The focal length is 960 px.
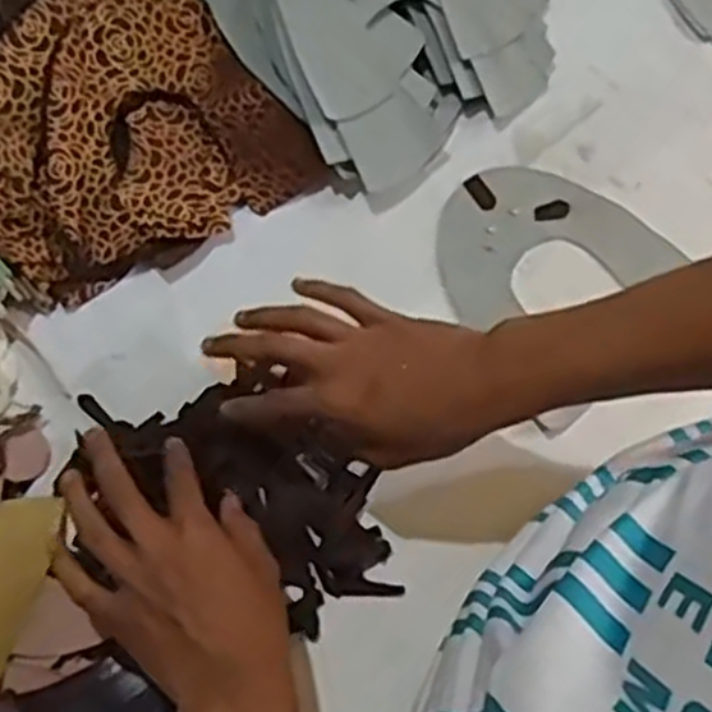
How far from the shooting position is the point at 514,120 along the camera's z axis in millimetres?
674

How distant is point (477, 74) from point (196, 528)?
366mm

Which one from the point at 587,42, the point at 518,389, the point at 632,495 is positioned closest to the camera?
the point at 632,495

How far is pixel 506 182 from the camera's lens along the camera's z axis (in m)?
0.664

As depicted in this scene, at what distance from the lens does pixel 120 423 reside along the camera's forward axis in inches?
23.83

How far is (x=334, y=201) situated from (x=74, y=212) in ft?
0.561

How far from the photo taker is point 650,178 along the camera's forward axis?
2.199 ft

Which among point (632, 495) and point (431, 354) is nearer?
point (632, 495)

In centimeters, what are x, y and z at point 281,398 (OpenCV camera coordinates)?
(-4.1, 2.3, 53.4)

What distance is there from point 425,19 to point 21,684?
488 millimetres

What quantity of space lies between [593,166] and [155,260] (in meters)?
0.305

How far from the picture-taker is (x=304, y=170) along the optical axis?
2.105ft

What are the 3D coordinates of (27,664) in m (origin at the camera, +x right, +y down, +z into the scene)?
(-0.187, 0.175, 0.537)

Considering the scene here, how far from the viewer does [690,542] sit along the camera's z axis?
1.035 feet

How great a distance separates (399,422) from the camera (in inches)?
19.24

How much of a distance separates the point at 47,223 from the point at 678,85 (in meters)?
0.443

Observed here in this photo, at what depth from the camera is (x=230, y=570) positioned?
1.601ft

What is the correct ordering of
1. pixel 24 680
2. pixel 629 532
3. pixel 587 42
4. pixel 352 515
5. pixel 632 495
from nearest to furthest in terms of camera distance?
1. pixel 629 532
2. pixel 632 495
3. pixel 24 680
4. pixel 352 515
5. pixel 587 42

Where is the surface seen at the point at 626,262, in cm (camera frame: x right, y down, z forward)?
(18.0, -6.2, 65.0)

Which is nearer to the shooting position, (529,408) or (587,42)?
(529,408)

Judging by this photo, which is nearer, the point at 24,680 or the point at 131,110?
the point at 24,680

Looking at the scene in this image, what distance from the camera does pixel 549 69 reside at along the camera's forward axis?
681 mm

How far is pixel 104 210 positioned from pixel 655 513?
1.341ft
